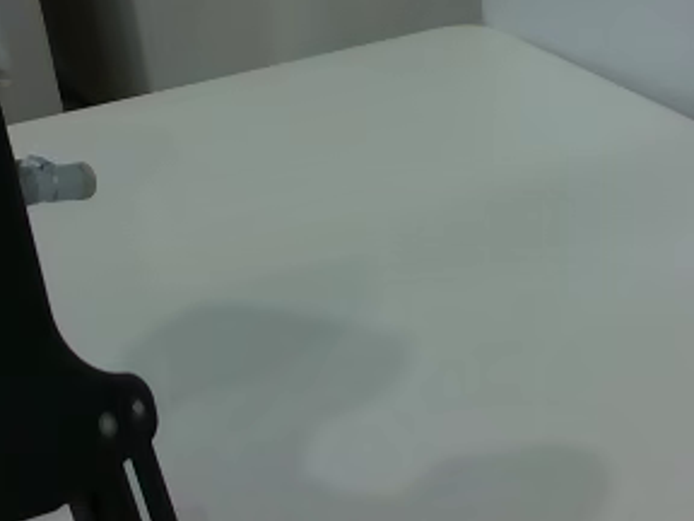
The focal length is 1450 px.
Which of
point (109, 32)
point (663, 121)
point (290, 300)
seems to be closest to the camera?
point (290, 300)

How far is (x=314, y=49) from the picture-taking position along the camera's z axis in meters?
1.331

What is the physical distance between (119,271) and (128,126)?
6.25 inches

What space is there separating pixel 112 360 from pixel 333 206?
0.138 m

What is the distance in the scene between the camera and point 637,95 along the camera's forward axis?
688mm

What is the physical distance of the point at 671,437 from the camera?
17.08 inches

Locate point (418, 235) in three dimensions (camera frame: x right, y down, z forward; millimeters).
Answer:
(28, -10, 573)

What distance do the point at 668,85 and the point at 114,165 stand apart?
0.841 ft

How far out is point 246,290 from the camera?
1.777 feet

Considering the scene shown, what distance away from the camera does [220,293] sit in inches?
21.32

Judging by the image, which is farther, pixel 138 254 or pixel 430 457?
pixel 138 254

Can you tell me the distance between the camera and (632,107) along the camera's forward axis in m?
0.677

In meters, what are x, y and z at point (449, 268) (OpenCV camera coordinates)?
(0.038, 0.003, 0.545)

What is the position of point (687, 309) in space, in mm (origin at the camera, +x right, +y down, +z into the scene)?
(118, 17, 502)

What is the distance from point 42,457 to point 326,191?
1.136 ft

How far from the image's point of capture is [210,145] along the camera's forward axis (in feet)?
2.216

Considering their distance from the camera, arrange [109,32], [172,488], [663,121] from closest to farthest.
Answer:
[172,488] → [663,121] → [109,32]

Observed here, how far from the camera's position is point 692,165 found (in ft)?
2.006

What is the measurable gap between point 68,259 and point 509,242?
173mm

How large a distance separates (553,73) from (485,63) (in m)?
0.040

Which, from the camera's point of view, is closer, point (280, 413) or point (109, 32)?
point (280, 413)

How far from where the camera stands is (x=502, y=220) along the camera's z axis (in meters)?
0.578

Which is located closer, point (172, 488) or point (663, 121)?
point (172, 488)
